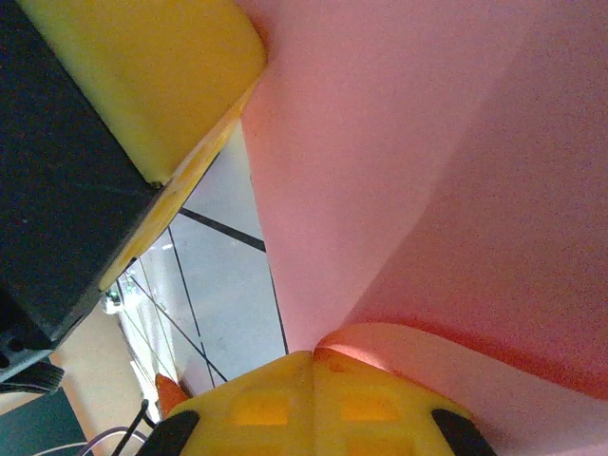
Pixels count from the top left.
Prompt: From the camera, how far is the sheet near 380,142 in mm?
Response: 68

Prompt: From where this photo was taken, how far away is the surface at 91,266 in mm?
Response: 63

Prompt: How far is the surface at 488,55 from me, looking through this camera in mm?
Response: 49

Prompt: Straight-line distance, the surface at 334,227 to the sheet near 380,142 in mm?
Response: 25

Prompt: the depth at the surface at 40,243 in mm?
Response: 61

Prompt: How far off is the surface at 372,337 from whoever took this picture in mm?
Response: 89

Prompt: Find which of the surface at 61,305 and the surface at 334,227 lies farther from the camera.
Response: surface at 334,227

